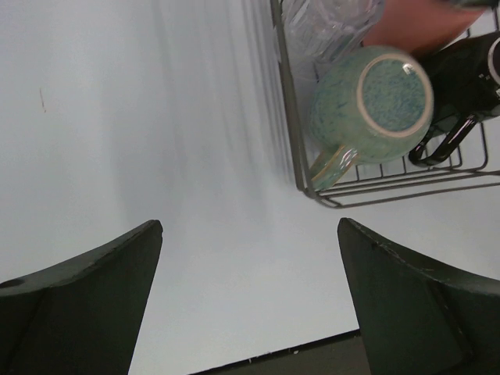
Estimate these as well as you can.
**Question:** Answer left or right: which side of the dish rack at pixel (398, 180) is the hand on in the photo?
**Answer:** left

**Question:** In terms of the image's left and right, which way does the dark cup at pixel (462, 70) go to reach the sage-green mug?
**Answer:** left

**Question:** If someone dragged the sage-green mug to the dish rack at pixel (398, 180), would that drag bring the object closer to the camera or farther from it?
**Answer:** farther

**Question:** The dish rack at pixel (398, 180) stays where it is. Does the sage-green mug need to move up or down in the image to get there?
**Answer:** down

